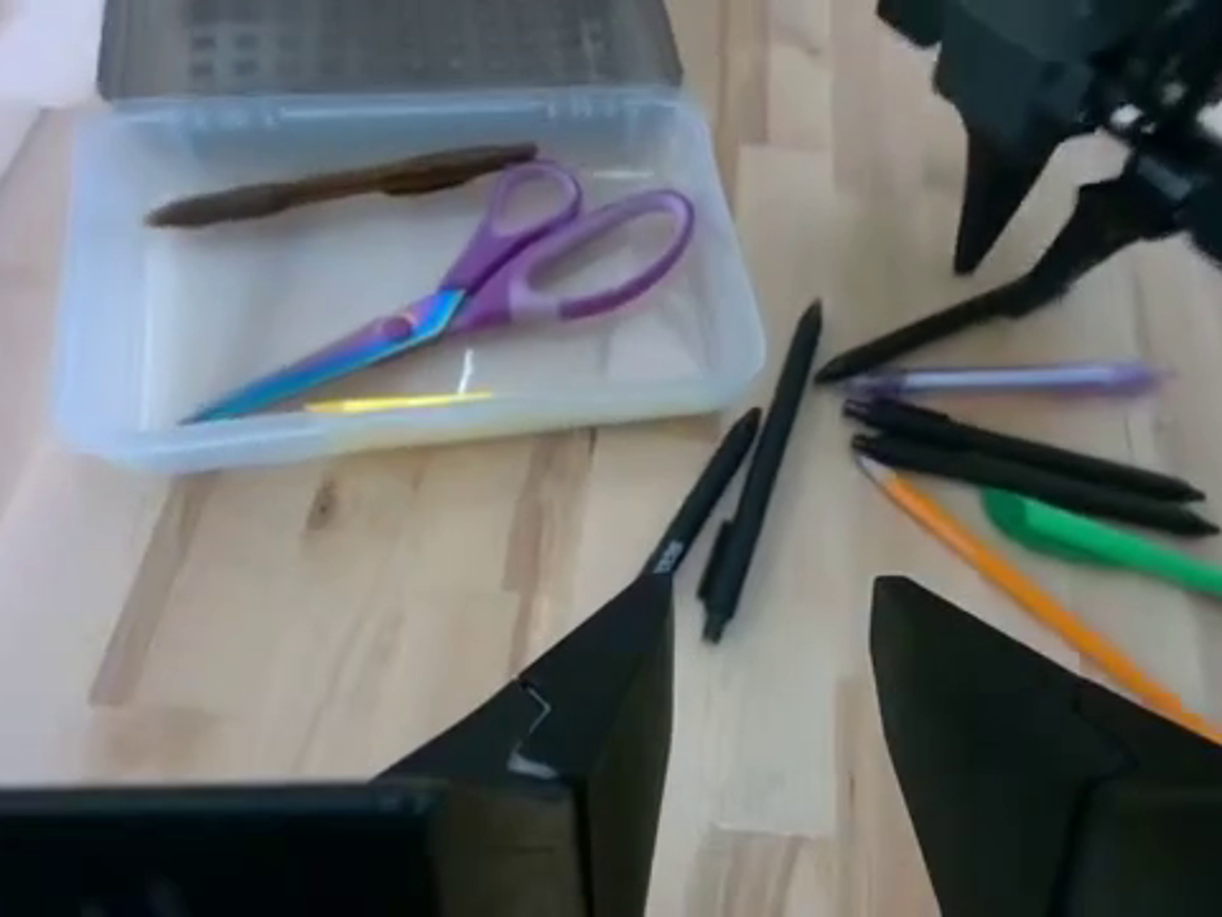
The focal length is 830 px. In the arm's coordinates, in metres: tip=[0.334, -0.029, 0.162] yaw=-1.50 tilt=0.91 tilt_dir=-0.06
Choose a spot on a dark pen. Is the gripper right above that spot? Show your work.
Dark pen: at (899, 419)
Spot straight below the gripper: (651, 806)
Error right in the picture ≈ 0.085 m
Error up in the picture ≈ 0.131 m
Picture right, in the arm's axes = (cos(yaw), sin(yaw)) = (cos(-1.50), sin(-1.50)) = (0.071, -0.997)
Picture up, in the arm's axes = (-sin(yaw), cos(yaw)) = (0.997, 0.071)
Move = error right · picture right + error up · picture up = 0.085 · (0.071, -0.997) + 0.131 · (0.997, 0.071) = (0.137, -0.075) m
New position = tip + move = (0.334, -0.029) + (0.137, -0.075) = (0.471, -0.104) m
Distance to move = √(0.137² + (-0.075)²) = 0.156 m
Lined up (within 0.02 m)? 0.156 ≥ 0.02, so no
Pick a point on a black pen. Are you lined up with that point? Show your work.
Black pen: at (739, 533)
Spot straight below the gripper: (651, 806)
Error right in the picture ≈ 0.025 m
Error up in the picture ≈ 0.082 m
Picture right, in the arm's axes = (cos(yaw), sin(yaw)) = (cos(-1.50), sin(-1.50)) = (0.071, -0.997)
Picture up, in the arm's axes = (-sin(yaw), cos(yaw)) = (0.997, 0.071)
Move = error right · picture right + error up · picture up = 0.025 · (0.071, -0.997) + 0.082 · (0.997, 0.071) = (0.084, -0.019) m
New position = tip + move = (0.334, -0.029) + (0.084, -0.019) = (0.418, -0.048) m
Distance to move = √(0.084² + (-0.019)²) = 0.086 m
Lined up (within 0.02 m)? 0.086 ≥ 0.02, so no
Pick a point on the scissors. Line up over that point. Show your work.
Scissors: at (484, 296)
Spot straight below the gripper: (651, 806)
Error right in the picture ≈ -0.067 m
Error up in the picture ≈ 0.161 m
Picture right, in the arm's axes = (cos(yaw), sin(yaw)) = (cos(-1.50), sin(-1.50)) = (0.071, -0.997)
Picture up, in the arm's axes = (-sin(yaw), cos(yaw)) = (0.997, 0.071)
Move = error right · picture right + error up · picture up = -0.067 · (0.071, -0.997) + 0.161 · (0.997, 0.071) = (0.156, 0.078) m
New position = tip + move = (0.334, -0.029) + (0.156, 0.078) = (0.490, 0.049) m
Distance to move = √(0.156² + 0.078²) = 0.174 m
Lined up before the move (within 0.02 m)? 0.174 ≥ 0.02, so no
